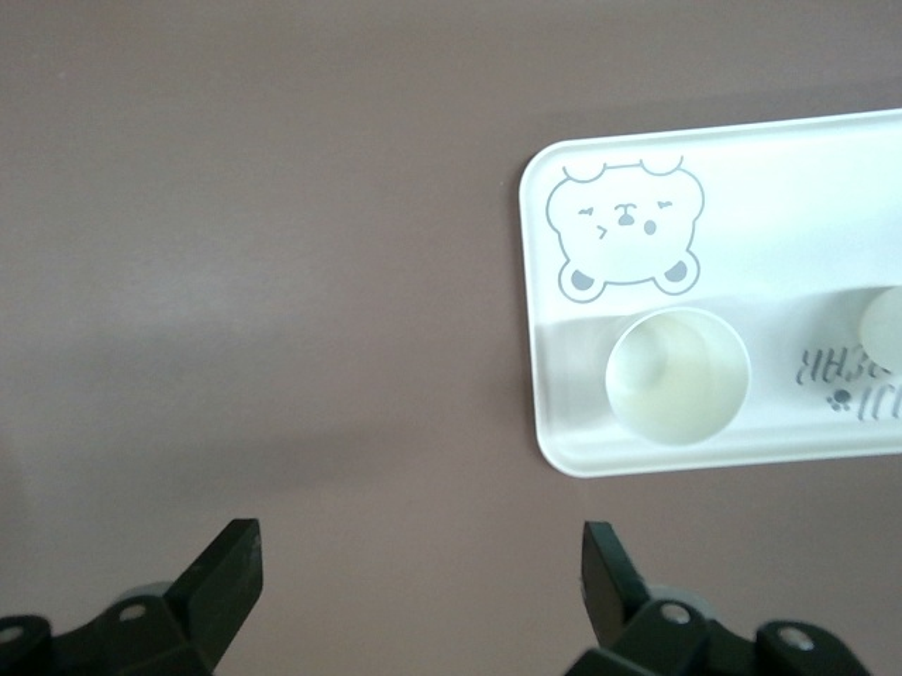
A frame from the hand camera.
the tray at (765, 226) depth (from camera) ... 0.36 m
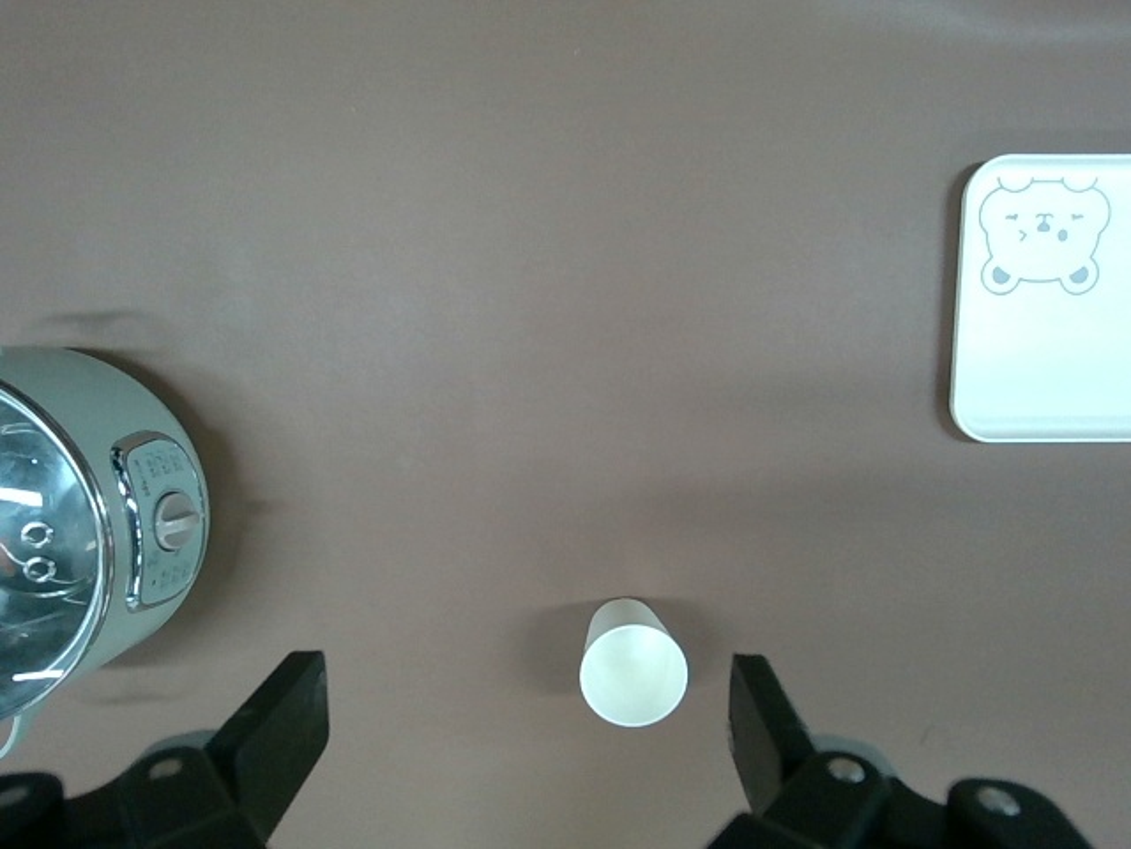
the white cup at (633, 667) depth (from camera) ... 0.49 m
